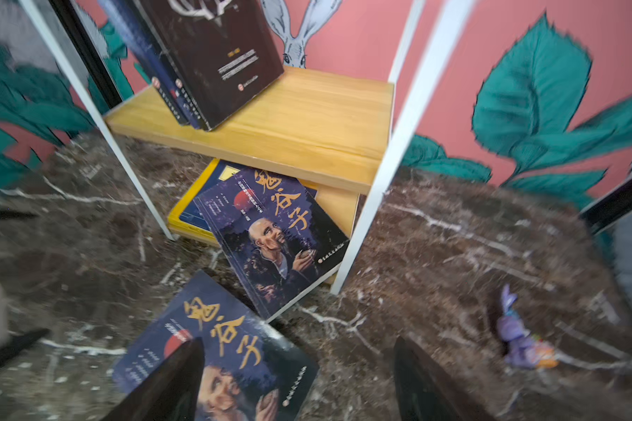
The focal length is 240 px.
- How much should the end effector move right or left, up or down, and forward or back to get to the black book @ column 213, row 35?
- 0.082 m to the left, 0.132 m up and 0.215 m forward, gripper frame.
- Along the gripper's pointing direction, how far is the fingertip plane from the navy book @ column 283, row 244?
- 0.210 m.
- By how much, and which way, is the navy book @ column 283, row 244 off to the side of the gripper?
- Just about 0.019 m to the left.
